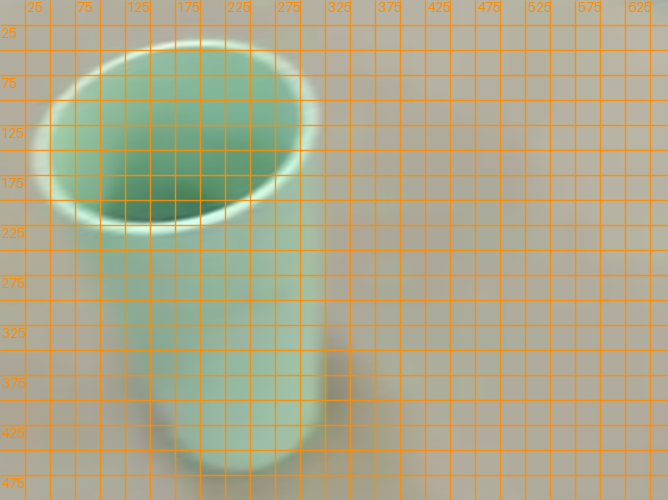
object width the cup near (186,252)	7.7cm
